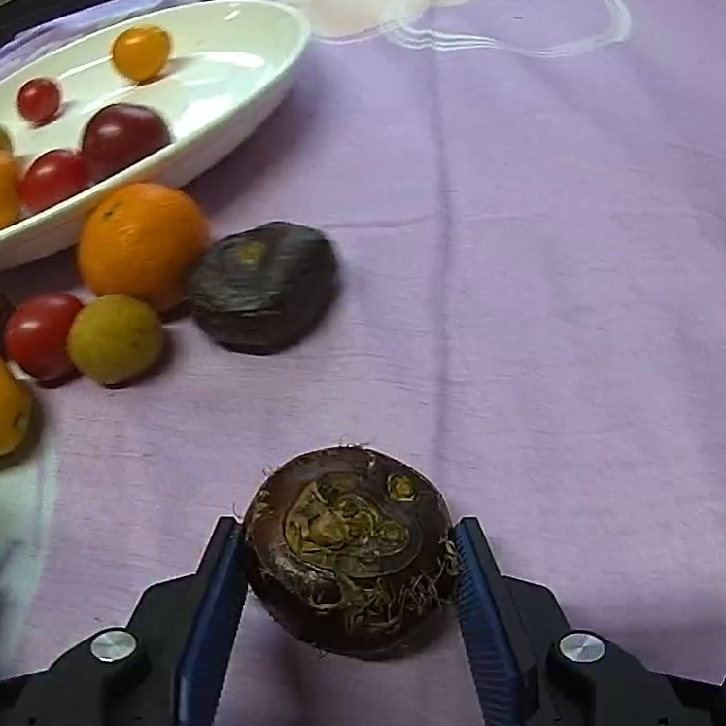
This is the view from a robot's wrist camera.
### How wide should I open the fingers to get around the dark brown fruit near (349,564) in meters? No need to be exact. Leave out the unit.
0.04

### Please tell me the depth of the smooth orange fruit near (139,244) as seen from the camera. I need it in meters. No need to be exact. Leave out the unit.
0.17

### Is the white oval plate nearer to the camera than the red tomato near (57,174), or the other way round?
red tomato

